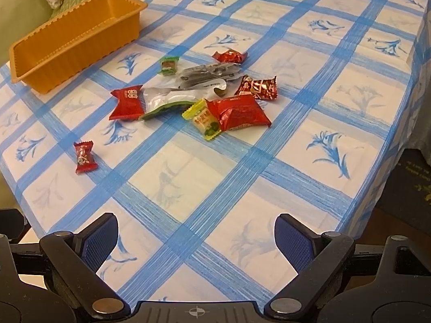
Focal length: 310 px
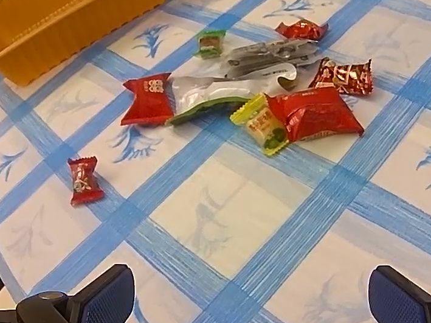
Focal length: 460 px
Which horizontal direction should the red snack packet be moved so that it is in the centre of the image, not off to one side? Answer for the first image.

Right

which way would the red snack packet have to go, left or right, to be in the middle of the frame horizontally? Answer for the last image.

Right

